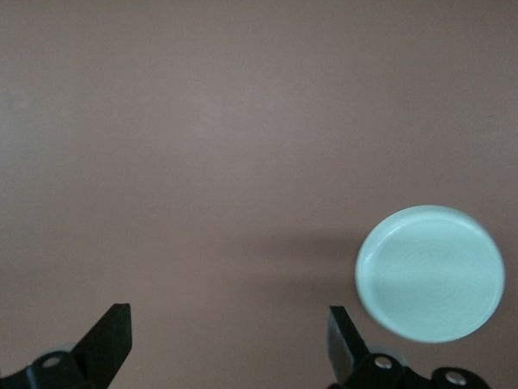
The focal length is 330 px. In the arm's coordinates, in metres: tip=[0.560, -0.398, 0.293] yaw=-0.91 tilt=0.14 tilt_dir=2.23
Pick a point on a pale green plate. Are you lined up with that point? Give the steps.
Pale green plate: pixel (429, 273)
Going straight down, the gripper lands at: (273, 212)
Error right in the picture ≈ 0.197 m
Error up in the picture ≈ -0.073 m
Picture right, in the arm's axes = (cos(yaw), sin(yaw)) = (cos(-0.91), sin(-0.91)) = (0.614, -0.790)
Picture up, in the arm's axes = (-sin(yaw), cos(yaw)) = (0.790, 0.614)
Move = error right × picture right + error up × picture up = 0.197 × (0.614, -0.790) + (-0.073) × (0.790, 0.614) = (0.063, -0.200) m
Goal = tip + move = (0.560, -0.398) + (0.063, -0.200) = (0.623, -0.598) m
Distance to move = √(0.063² + (-0.200)²) = 0.210 m
Lined up (within 0.02 m)? 0.210 ≥ 0.02, so no
